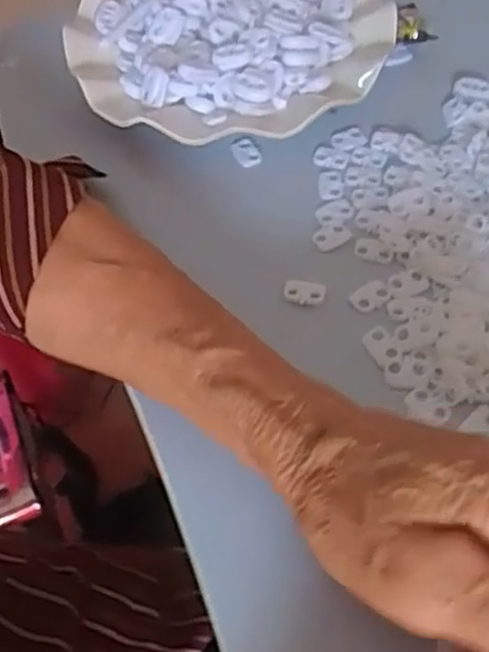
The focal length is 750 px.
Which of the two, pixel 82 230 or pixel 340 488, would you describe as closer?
pixel 340 488

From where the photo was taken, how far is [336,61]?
1.329 feet

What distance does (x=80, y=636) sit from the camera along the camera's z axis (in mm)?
409

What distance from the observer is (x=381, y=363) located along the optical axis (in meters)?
0.314

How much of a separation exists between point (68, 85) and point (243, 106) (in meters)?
0.102

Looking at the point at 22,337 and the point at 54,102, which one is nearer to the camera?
the point at 22,337

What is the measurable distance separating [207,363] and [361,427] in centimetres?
6.3

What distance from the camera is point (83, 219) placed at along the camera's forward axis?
30.5cm

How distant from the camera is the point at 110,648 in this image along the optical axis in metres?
0.415

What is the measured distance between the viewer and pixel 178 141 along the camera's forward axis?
14.81 inches

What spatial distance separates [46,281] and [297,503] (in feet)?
0.445

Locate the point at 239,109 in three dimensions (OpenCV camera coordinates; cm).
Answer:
(-0.3, -11.2, 38.2)

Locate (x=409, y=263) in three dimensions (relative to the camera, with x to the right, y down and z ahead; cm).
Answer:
(7.5, -2.9, 33.9)

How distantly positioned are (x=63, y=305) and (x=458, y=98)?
0.240 metres

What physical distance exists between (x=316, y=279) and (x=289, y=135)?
8.9 cm

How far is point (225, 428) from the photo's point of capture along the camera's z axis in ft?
0.864

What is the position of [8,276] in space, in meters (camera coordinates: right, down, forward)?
(-0.095, -0.020, 0.304)

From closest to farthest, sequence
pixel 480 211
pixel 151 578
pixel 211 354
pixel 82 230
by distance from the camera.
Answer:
1. pixel 211 354
2. pixel 82 230
3. pixel 480 211
4. pixel 151 578

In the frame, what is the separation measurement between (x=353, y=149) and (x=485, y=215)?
7.9cm

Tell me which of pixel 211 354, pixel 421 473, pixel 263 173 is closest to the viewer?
pixel 421 473

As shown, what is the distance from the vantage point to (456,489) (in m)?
0.203

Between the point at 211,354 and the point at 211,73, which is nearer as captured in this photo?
the point at 211,354

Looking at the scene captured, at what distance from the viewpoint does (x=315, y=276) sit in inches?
13.43
